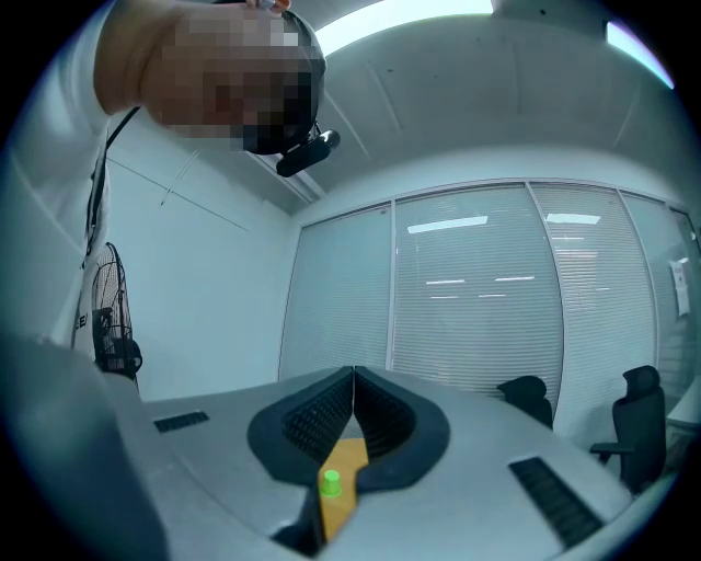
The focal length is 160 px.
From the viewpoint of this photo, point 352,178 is 62.5 in away.
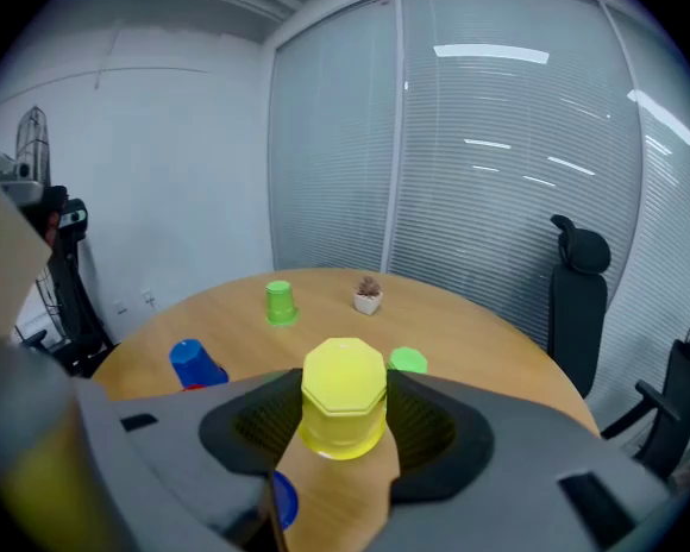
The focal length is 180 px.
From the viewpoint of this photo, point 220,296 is 16.9 in away.
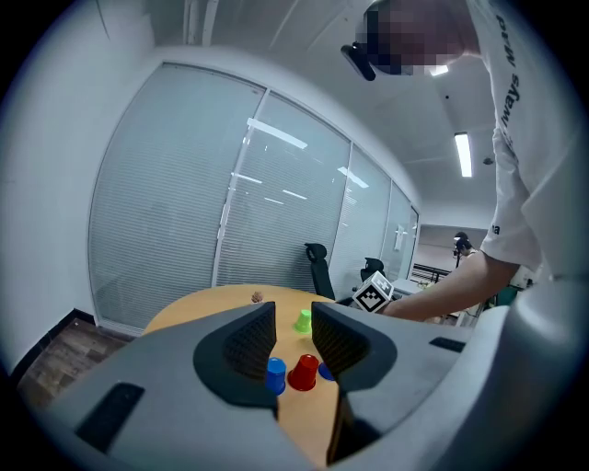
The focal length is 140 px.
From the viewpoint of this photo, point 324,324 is 3.7 in away.
